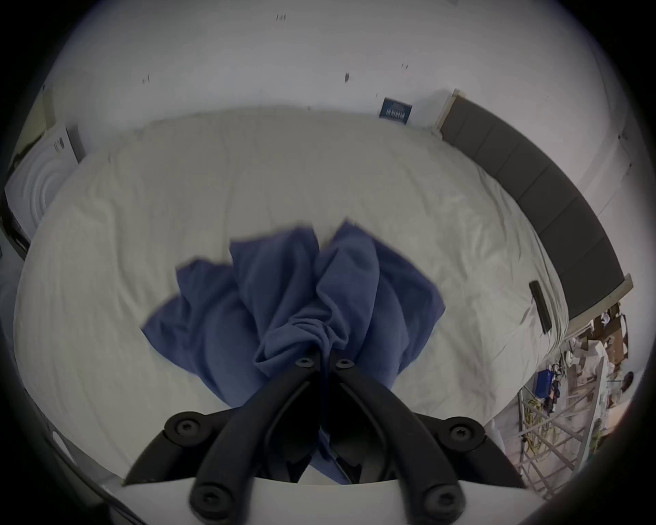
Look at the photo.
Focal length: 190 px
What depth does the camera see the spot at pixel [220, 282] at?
187 millimeters.
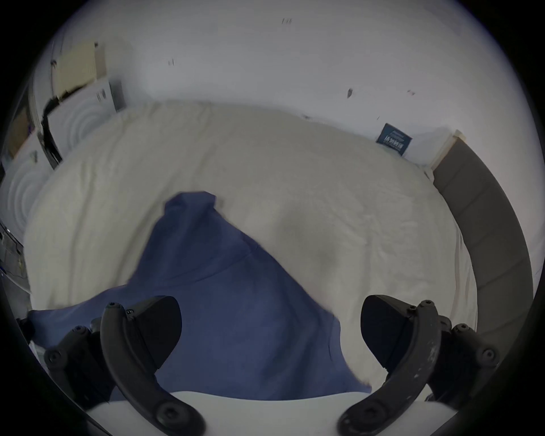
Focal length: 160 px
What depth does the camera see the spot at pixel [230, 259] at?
229 millimeters.
